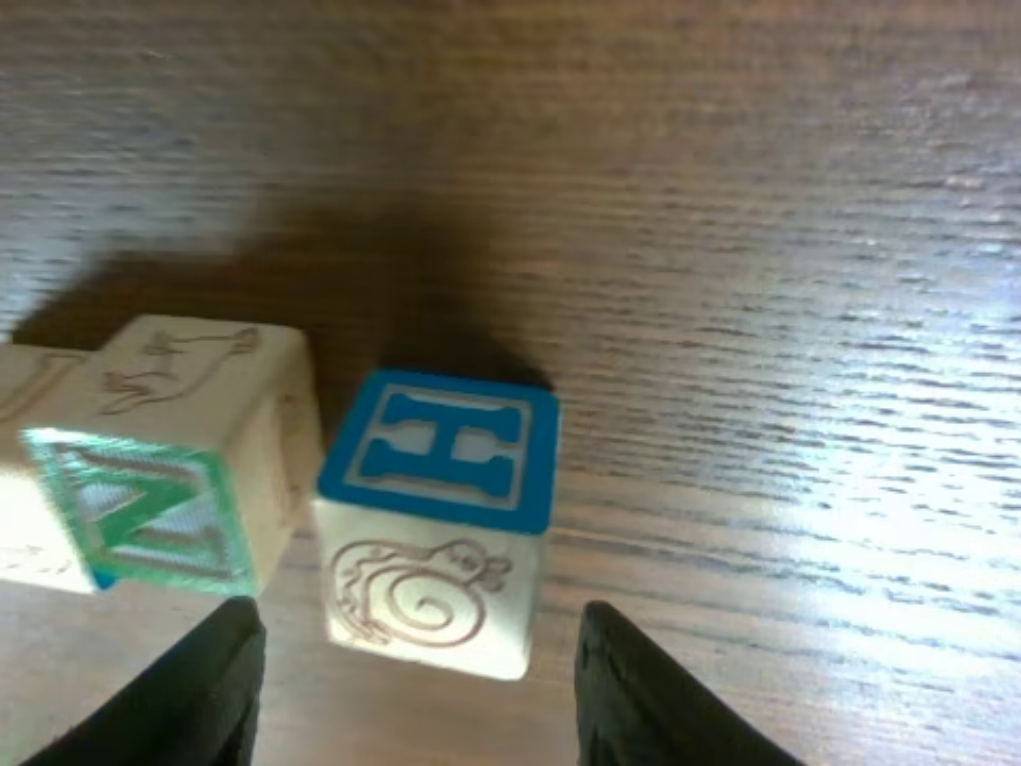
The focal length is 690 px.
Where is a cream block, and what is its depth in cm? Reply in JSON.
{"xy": [173, 439], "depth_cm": 8.7}
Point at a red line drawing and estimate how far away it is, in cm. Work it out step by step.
Position in the image: (432, 618)
Edges: (332, 593), (496, 593)
Span in the image = 496 - 332 = 164 px
True span ≈ 2.2 cm
Distance = focal length · true span / span in the image = 690 · 2.2 / 164 = 9.3 cm
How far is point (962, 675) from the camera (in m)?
0.119
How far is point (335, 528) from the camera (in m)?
0.088
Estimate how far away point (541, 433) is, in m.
0.095
